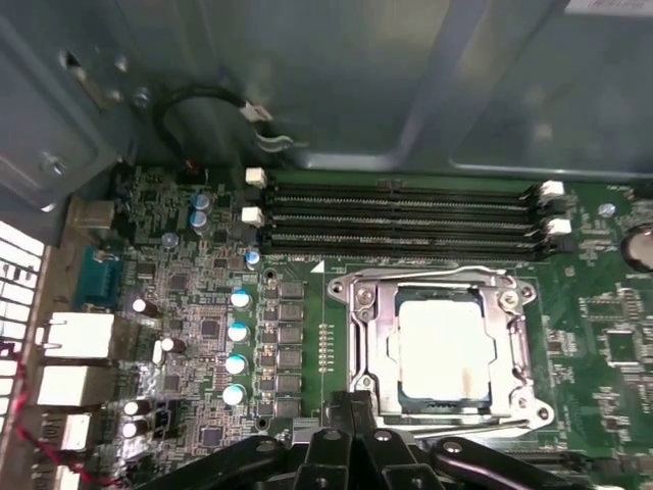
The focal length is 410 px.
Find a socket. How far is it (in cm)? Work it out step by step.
Location: (441, 346)
Edges: (349, 355), (528, 350)
Size in the image = sqrt((528 - 349)^2 + (355 - 350)^2) = 179 px
Real size: about 8.3 cm
Distance = focal length * real size / size in the image = 410 * 8.3 / 179 = 19.0 cm
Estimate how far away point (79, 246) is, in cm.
17.4
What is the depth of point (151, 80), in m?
0.151
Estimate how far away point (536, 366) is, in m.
0.188
